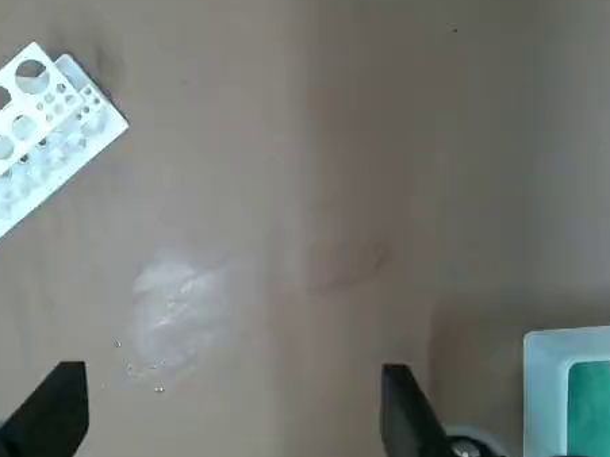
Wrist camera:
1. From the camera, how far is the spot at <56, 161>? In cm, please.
approximately 55.0 centimeters
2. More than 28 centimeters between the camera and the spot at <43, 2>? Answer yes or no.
yes
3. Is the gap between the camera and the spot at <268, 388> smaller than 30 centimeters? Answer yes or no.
no
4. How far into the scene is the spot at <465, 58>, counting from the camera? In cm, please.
approximately 57.4 centimeters
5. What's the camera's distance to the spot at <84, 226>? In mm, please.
approximately 574 millimeters
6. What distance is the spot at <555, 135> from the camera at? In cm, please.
approximately 60.1 centimeters
